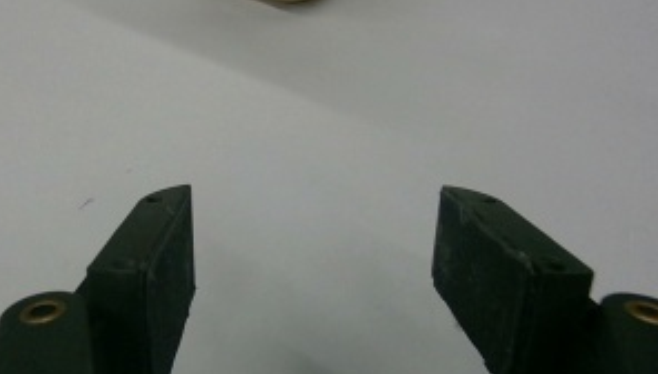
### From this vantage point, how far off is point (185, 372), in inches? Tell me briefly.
The z-distance from the camera to point (185, 372) is 5.0 inches.

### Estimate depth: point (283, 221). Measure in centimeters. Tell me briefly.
The distance from the camera to point (283, 221) is 16.2 centimeters.

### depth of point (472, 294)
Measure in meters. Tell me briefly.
Along the camera's viewing axis, point (472, 294) is 0.089 meters out.

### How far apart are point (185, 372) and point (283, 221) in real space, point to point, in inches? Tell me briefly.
The straight-line distance between point (185, 372) and point (283, 221) is 2.3 inches.

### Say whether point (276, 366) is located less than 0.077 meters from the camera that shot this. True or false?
False

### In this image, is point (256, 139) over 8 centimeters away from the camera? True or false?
True

